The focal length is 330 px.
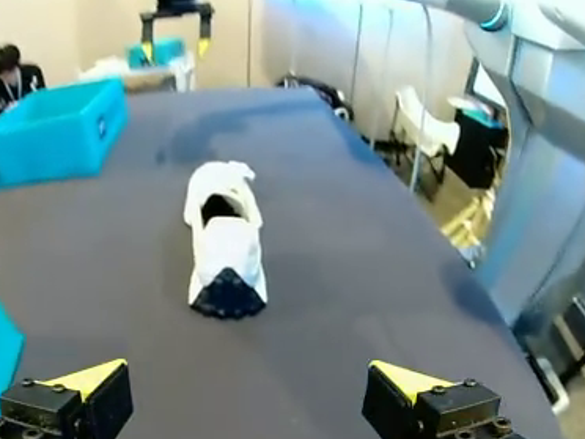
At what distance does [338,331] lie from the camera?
1.211 feet

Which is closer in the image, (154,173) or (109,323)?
(109,323)

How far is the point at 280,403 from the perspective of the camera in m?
0.29

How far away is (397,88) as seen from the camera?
238.6 cm

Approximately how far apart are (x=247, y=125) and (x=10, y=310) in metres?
0.72

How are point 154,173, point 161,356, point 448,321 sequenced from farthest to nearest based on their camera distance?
point 154,173
point 448,321
point 161,356

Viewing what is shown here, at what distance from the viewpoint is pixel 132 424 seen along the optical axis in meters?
0.24

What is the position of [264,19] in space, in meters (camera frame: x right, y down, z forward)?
(-0.158, -1.474, 2.132)

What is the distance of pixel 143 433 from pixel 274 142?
0.68 meters

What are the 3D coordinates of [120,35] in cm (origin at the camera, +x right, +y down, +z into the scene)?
(-132.6, -152.6, 212.8)

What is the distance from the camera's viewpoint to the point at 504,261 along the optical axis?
0.69 meters

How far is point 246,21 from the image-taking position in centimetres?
214.3

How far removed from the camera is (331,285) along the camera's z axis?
428 millimetres

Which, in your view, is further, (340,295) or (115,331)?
(340,295)

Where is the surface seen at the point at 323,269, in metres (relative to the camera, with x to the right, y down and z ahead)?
(0.042, 0.068, 0.450)

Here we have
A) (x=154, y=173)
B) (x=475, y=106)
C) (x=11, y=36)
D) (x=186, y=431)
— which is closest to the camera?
(x=186, y=431)

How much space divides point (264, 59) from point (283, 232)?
2191mm

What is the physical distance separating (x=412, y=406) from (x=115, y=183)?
65.1 centimetres

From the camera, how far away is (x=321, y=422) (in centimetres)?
27.5

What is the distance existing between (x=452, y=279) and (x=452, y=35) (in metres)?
2.52

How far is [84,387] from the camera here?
69 mm

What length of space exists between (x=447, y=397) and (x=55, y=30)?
10.183ft
